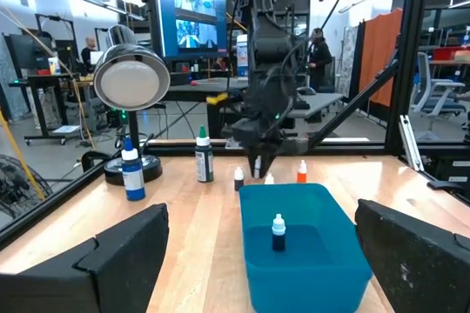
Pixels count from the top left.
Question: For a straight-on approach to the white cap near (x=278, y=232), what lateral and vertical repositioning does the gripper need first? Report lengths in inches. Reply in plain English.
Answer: That's 1.9 inches to the right and 6.6 inches down.

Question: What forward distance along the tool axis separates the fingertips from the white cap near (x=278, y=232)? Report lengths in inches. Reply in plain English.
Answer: Approx. 9.0 inches.

